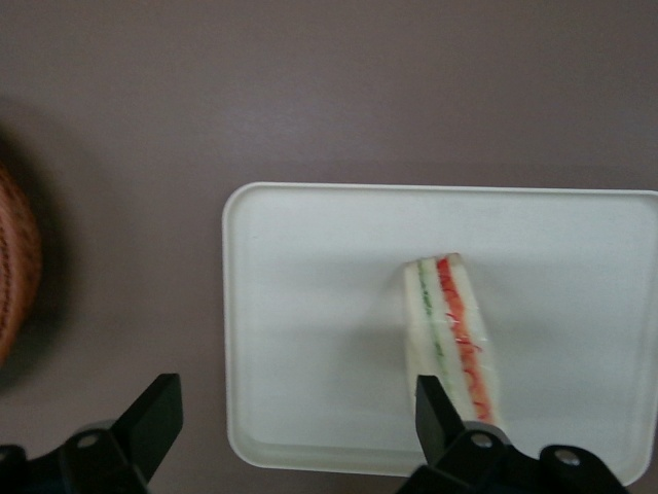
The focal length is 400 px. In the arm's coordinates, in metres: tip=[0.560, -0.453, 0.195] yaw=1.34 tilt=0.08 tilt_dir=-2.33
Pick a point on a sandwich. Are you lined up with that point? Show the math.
Sandwich: at (452, 340)
Where the gripper would land: (332, 284)
Offset right in the picture ≈ 0.094 m
Offset up in the picture ≈ -0.031 m
Picture right, in the arm's axes = (cos(yaw), sin(yaw)) = (cos(1.34), sin(1.34)) = (0.229, 0.973)
Picture up, in the arm's axes = (-sin(yaw), cos(yaw)) = (-0.973, 0.229)
Move = offset right × picture right + offset up × picture up = 0.094 × (0.229, 0.973) + (-0.031) × (-0.973, 0.229) = (0.052, 0.084) m
New position = tip + move = (0.560, -0.453) + (0.052, 0.084) = (0.612, -0.369) m
Length of the move = √(0.052² + 0.084²) = 0.099 m
Lined up (within 0.02 m)? 0.099 ≥ 0.02, so no
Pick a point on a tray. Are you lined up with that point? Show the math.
Tray: at (308, 288)
Where the gripper would land: (332, 284)
Offset right in the picture ≈ -0.022 m
Offset up in the picture ≈ -0.004 m
Picture right, in the arm's axes = (cos(yaw), sin(yaw)) = (cos(1.34), sin(1.34)) = (0.229, 0.973)
Picture up, in the arm's axes = (-sin(yaw), cos(yaw)) = (-0.973, 0.229)
Move = offset right × picture right + offset up × picture up = -0.022 × (0.229, 0.973) + (-0.004) × (-0.973, 0.229) = (-0.001, -0.022) m
New position = tip + move = (0.560, -0.453) + (-0.001, -0.022) = (0.559, -0.475) m
Length of the move = √((-0.001)² + (-0.022)²) = 0.022 m
Lined up (within 0.02 m)? 0.022 ≥ 0.02, so no
